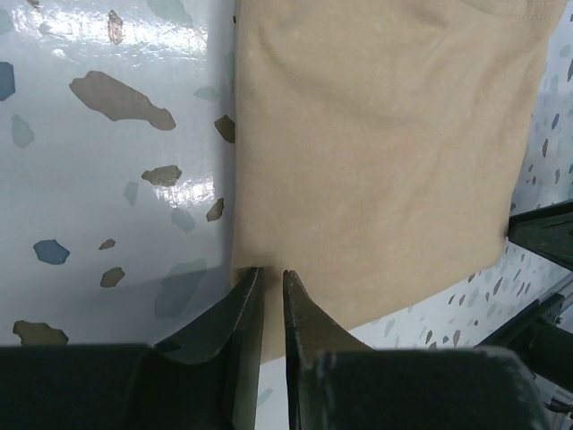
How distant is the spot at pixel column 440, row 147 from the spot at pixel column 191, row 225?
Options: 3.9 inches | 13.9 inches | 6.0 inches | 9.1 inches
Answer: 6.0 inches
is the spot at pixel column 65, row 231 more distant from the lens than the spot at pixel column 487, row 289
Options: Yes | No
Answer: No
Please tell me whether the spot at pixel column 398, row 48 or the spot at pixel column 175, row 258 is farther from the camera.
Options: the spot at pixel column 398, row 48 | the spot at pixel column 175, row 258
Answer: the spot at pixel column 398, row 48
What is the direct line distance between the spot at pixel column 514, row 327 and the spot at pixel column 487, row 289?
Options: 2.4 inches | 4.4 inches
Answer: 4.4 inches
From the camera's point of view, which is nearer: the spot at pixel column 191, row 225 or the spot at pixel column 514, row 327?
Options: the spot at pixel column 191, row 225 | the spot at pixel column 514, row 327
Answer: the spot at pixel column 191, row 225
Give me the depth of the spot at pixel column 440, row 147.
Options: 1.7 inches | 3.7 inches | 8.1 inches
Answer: 8.1 inches
